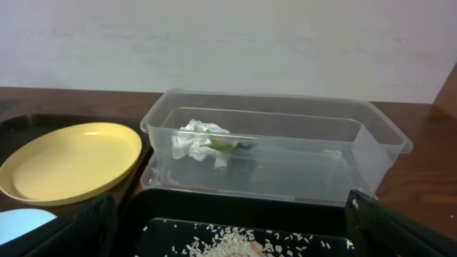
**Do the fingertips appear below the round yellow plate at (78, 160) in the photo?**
yes

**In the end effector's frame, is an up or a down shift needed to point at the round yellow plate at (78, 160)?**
down

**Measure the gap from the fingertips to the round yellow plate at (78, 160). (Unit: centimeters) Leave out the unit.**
35.6

